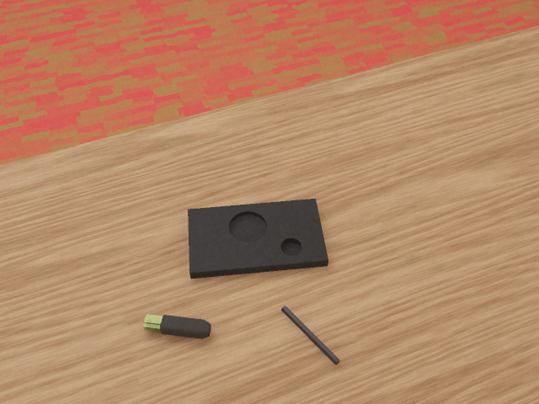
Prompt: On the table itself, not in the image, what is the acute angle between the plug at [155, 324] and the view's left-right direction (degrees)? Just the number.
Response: 7

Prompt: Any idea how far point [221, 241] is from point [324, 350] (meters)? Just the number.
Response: 0.139

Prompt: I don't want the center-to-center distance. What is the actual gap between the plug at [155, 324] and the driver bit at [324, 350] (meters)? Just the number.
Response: 0.062

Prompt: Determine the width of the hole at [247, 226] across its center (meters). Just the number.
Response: 0.037

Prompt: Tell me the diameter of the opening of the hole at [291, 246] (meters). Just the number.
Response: 0.020

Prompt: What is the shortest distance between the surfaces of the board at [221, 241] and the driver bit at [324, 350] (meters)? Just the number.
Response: 0.038

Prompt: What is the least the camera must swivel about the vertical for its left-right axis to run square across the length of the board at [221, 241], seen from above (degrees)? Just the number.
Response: 83

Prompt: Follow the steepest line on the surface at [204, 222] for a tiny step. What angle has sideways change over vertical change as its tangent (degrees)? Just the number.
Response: 90

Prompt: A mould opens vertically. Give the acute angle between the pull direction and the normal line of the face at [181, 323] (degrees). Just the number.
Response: 1

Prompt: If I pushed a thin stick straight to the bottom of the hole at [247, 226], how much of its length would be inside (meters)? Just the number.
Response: 0.006

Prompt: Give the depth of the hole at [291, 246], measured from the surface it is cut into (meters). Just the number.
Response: 0.007

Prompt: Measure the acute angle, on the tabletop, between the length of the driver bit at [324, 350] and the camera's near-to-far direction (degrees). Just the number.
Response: 42

